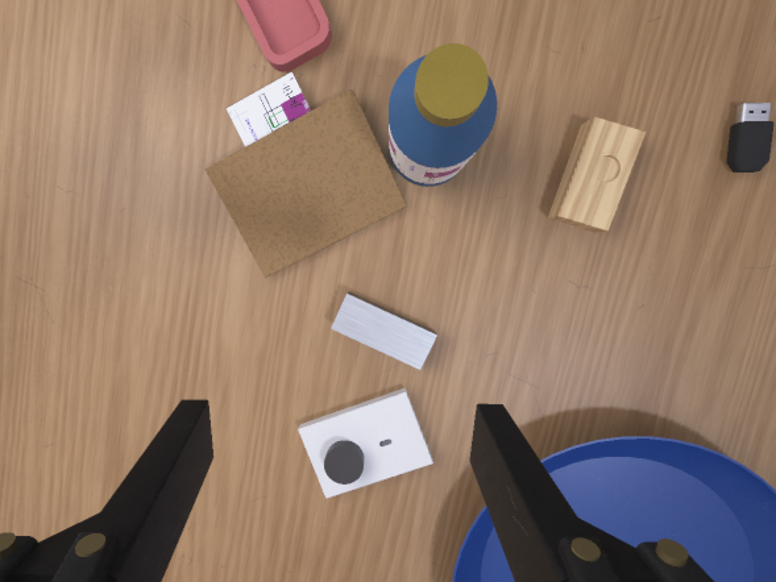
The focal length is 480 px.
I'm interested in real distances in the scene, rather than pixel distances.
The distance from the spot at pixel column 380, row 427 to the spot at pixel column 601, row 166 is 8.8 inches.
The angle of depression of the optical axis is 85°.
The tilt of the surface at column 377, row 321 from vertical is 90°.
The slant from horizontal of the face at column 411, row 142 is 62°.
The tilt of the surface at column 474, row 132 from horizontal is 61°.
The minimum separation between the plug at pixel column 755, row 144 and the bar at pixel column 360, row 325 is 8.5 inches.
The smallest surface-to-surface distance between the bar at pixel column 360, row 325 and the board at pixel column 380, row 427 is 0.8 inches.
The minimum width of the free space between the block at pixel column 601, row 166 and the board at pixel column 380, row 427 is 6.0 inches.
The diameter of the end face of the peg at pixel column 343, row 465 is 1.1 inches.
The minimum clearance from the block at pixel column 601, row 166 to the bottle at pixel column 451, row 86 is 2.5 inches.
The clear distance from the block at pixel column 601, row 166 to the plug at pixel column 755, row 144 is 2.3 inches.
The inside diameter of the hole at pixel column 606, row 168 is 0.6 inches.
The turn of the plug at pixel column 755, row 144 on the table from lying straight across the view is 88°.
